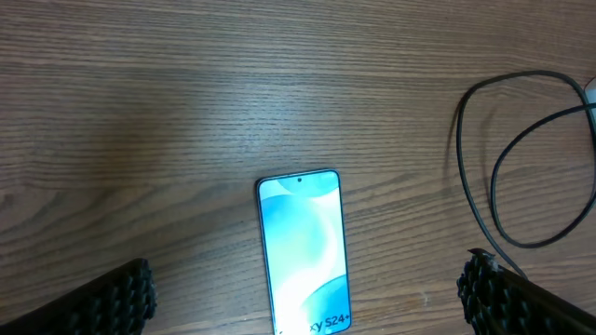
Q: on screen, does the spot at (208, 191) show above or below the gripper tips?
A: The spot at (208, 191) appears above the gripper tips in the photo.
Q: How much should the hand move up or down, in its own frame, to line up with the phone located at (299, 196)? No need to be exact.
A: In the end effector's frame, the vertical correction needed to align with the phone located at (299, 196) is 7 cm down.
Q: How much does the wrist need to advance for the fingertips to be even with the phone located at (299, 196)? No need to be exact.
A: The axial distance from the jaws to the phone located at (299, 196) is 15 cm.
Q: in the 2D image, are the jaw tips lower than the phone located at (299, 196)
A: Yes.
